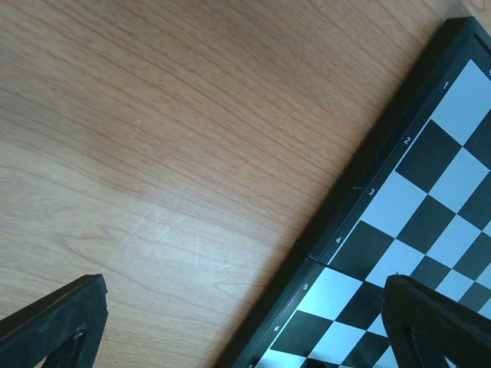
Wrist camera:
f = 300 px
**Question:** Does the board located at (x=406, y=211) appear on the left or right relative to the tool tip?
1: left
2: right
**Answer:** 2: right

**Question:** How far does the hand have to reach forward to get level with the board?
1: 16.3 cm
2: 7.9 cm
**Answer:** 2: 7.9 cm

